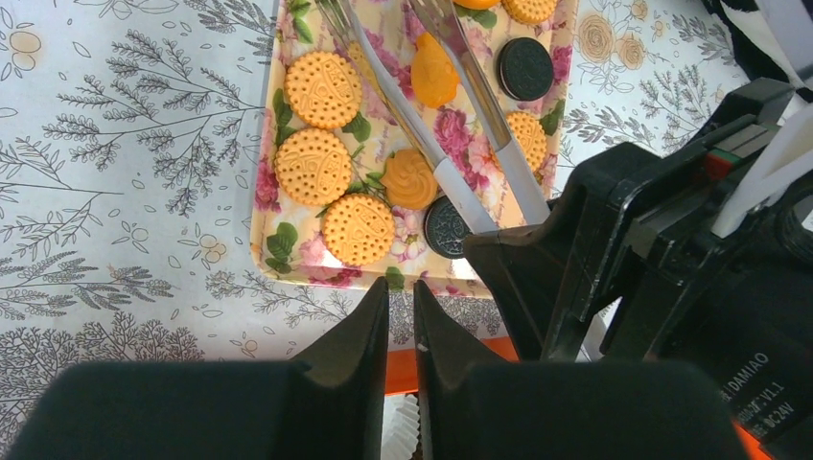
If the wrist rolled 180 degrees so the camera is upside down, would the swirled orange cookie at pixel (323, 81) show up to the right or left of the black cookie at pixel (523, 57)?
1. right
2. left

1

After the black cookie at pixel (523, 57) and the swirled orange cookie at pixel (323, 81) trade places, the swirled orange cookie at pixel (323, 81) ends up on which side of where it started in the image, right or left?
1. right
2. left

1

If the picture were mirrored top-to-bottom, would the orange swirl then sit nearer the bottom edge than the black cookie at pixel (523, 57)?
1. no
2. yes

1

